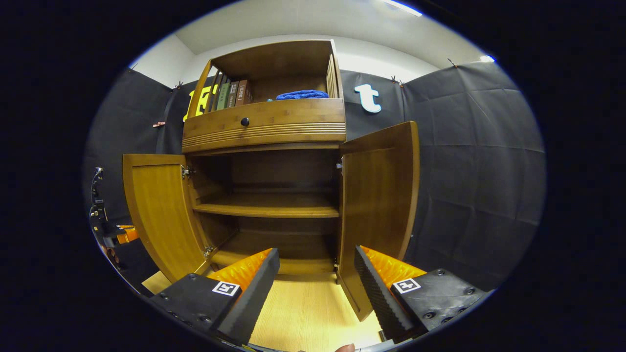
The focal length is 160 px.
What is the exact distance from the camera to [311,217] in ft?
1.489

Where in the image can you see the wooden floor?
(303, 308)

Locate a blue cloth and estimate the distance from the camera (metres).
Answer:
[301, 94], 0.477 metres

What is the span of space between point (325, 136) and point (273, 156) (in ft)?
1.468

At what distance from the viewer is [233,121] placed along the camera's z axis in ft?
1.251

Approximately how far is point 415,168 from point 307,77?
3.017 ft

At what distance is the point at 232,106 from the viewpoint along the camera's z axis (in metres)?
0.583

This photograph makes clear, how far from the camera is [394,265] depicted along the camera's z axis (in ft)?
0.298

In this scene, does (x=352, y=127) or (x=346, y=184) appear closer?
(x=346, y=184)

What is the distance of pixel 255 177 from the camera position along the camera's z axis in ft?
2.563

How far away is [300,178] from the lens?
0.801 metres

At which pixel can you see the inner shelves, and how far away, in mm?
(266, 210), 476 mm

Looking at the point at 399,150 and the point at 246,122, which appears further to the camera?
the point at 246,122

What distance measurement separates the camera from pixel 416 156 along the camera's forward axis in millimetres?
145

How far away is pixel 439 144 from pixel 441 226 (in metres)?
0.595

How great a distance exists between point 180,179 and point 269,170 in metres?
0.462

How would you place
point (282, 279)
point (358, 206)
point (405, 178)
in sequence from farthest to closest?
point (282, 279)
point (358, 206)
point (405, 178)

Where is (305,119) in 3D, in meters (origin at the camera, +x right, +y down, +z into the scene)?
(-0.022, -0.187, 0.395)

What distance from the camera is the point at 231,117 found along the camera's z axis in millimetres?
379

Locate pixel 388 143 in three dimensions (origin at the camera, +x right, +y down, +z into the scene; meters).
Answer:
(0.101, -0.055, 0.191)

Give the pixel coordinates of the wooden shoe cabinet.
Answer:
(264,127)
